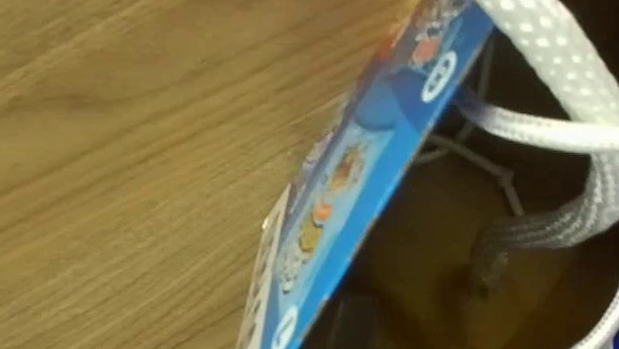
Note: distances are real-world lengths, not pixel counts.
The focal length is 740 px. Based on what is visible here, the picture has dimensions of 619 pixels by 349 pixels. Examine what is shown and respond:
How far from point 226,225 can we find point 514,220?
0.162m

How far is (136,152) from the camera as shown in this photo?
1.382ft

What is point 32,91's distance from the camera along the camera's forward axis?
1.359 ft

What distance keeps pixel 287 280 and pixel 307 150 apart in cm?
17.8

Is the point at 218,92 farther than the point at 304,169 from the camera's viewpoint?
Yes

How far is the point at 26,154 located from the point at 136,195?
58mm

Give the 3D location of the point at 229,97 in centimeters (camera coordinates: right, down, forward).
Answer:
(-4.1, -4.0, 40.9)

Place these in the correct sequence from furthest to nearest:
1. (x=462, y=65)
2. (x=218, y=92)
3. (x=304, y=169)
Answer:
(x=218, y=92)
(x=304, y=169)
(x=462, y=65)

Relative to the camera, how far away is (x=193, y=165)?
42.2 cm

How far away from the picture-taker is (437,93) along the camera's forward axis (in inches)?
7.02

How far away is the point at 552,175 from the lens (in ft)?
1.336

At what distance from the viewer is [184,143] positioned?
0.418 metres

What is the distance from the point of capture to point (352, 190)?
21.9cm

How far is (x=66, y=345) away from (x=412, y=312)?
203mm

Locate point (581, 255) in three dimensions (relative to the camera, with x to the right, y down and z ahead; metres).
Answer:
(0.160, 0.047, 0.417)

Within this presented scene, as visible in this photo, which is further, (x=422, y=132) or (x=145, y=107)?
(x=145, y=107)

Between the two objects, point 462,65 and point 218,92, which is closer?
point 462,65

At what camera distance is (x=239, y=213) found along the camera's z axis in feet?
1.406

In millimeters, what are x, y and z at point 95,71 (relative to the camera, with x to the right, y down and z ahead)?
(-107, -52, 409)

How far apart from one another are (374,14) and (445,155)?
85mm

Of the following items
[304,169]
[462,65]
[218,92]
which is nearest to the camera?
[462,65]

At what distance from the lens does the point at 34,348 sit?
46.1 centimetres

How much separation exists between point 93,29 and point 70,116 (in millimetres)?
48
